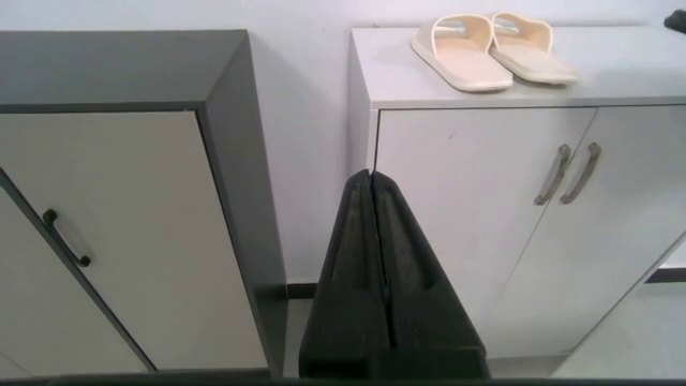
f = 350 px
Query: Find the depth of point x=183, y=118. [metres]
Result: 0.352 m
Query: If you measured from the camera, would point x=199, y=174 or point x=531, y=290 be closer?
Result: point x=199, y=174
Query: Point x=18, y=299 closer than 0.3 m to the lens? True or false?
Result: false
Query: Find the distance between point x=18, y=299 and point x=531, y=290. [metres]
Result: 0.805 m
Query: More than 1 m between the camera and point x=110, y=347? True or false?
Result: false
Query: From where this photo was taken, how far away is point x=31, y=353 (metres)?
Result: 0.630 m
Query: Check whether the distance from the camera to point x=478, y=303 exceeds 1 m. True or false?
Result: false
